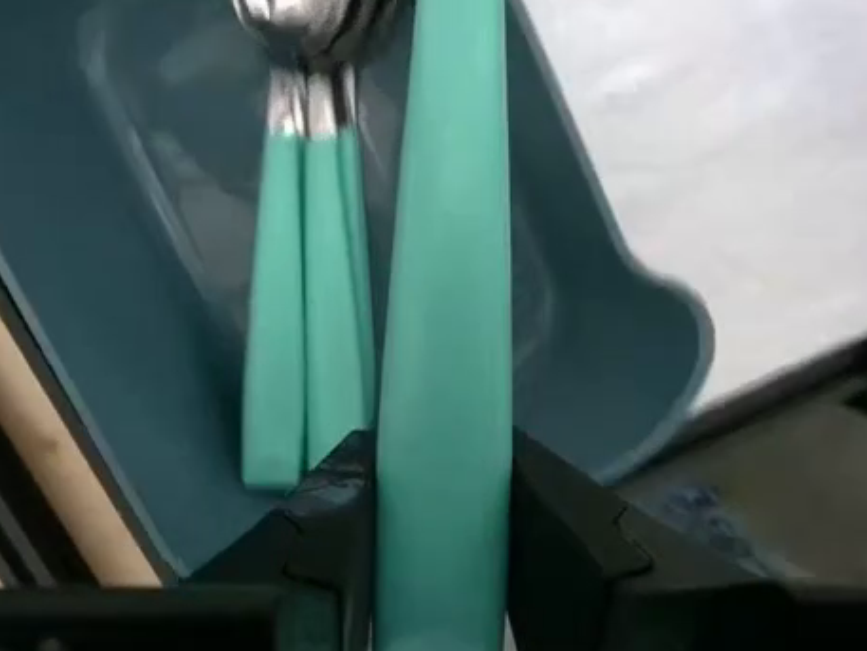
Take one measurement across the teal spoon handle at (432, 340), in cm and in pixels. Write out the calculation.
Actual size ≈ 1.8 cm
Opposite edges: (385, 340), (510, 342)
Apparent size = √((510 - 385)² + (342 - 340)²) = 125 px
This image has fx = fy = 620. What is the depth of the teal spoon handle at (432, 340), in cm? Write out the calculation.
Depth = focal length × actual size / apparent size = 620 × 1.8 / 125 = 8.9 cm
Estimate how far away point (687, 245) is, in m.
0.231
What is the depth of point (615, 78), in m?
0.222
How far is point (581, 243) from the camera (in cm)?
20.8
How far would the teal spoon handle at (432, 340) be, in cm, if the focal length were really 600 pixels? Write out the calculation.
Depth = focal length × actual size / apparent size = 600 × 1.8 / 125 = 8.6 cm
